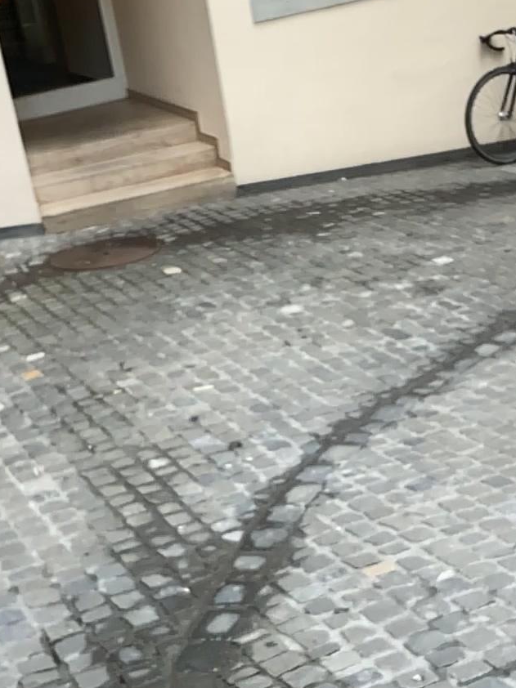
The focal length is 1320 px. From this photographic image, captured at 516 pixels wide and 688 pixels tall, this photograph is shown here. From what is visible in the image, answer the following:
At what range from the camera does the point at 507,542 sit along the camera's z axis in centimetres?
364

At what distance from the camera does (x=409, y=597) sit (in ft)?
11.2

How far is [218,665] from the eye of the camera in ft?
10.7

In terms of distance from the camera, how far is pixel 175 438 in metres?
4.89

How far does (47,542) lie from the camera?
13.5 ft
